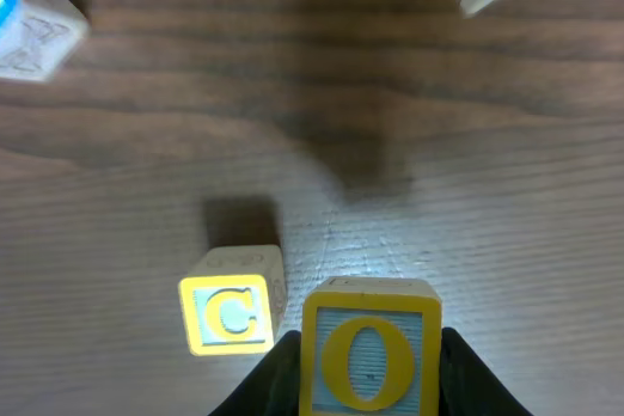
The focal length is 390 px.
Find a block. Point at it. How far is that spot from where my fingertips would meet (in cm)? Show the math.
Where the fingertips would meet: pixel (358, 353), depth ≈ 9.5 cm
Block: pixel (372, 323), depth ≈ 8.1 cm
Forward = object depth − fingertip depth = 8.1 − 9.5 = -1.4 cm
Right of the fingertips ≈ 0.3 cm
Down from the fingertips ≈ -1.1 cm
Distance = √(forward² + right² + down²) = √((-1.4)² + 0.3² + (-1.1)²) = 1.8 cm
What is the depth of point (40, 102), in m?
0.143
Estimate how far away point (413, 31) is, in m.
0.140
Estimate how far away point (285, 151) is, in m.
0.150
